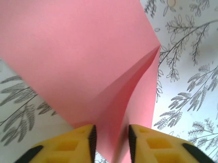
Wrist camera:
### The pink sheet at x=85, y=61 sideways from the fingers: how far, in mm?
19 mm left

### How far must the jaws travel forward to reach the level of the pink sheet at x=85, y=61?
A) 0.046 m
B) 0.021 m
B)

